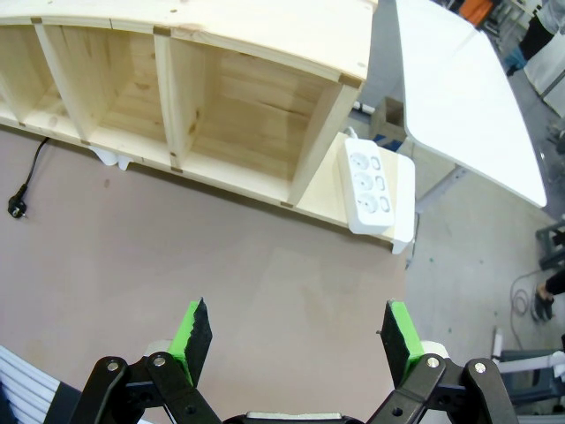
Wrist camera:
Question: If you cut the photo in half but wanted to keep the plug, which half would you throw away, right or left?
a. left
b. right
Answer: b

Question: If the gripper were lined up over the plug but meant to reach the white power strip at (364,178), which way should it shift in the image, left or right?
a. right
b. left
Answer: a

